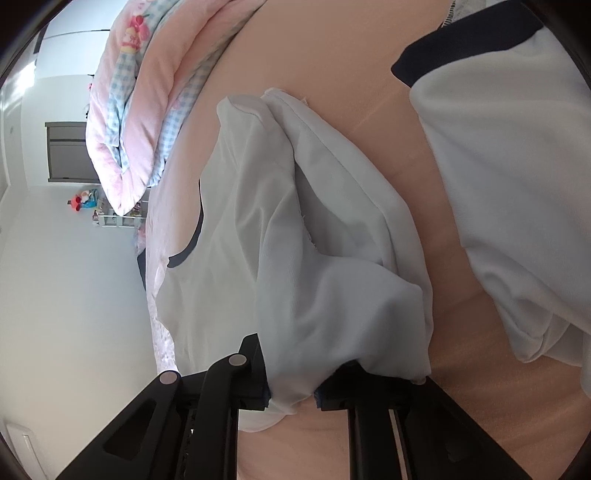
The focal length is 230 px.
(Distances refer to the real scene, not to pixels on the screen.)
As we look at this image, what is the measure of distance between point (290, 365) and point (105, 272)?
261.9cm

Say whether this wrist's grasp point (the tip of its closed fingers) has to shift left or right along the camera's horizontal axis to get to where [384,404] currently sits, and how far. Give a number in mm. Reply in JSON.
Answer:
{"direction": "right", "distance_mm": 25}

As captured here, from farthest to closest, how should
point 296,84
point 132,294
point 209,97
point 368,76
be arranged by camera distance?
point 132,294 → point 209,97 → point 296,84 → point 368,76

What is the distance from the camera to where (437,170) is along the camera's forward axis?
0.070 meters

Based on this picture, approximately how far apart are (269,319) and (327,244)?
4.8 centimetres

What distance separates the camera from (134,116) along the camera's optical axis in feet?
1.348

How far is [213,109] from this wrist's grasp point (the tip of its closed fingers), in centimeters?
37.1

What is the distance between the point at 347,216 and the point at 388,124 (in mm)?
49

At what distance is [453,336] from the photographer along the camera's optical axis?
6.3 cm

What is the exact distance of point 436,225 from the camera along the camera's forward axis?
0.072 m

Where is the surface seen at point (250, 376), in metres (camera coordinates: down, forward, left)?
(0.042, 0.071, 0.016)

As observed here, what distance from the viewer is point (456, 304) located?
63 millimetres

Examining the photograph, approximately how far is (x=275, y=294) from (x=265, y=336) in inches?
0.64

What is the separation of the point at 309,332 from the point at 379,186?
0.208 feet

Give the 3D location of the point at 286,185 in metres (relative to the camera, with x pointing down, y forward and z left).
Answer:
(-0.037, 0.114, 0.005)

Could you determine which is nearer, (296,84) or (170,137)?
(296,84)

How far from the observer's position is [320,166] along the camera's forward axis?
10.8 centimetres

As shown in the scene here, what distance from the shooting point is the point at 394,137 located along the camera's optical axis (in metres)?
0.084

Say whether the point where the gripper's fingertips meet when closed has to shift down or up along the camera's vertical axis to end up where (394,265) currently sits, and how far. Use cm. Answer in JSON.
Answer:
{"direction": "up", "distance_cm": 3.3}

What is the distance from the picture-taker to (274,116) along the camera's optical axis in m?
0.136

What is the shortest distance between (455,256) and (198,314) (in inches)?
9.46

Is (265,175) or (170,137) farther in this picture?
(170,137)

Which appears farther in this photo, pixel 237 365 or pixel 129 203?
pixel 129 203

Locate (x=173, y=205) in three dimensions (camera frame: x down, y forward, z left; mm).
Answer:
(-129, 496, 304)

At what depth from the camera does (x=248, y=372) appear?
0.239ft

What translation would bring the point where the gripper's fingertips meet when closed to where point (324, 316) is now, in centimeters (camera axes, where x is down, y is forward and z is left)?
(-1.6, -5.4, -0.9)

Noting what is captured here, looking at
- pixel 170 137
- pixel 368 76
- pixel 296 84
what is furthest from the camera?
pixel 170 137
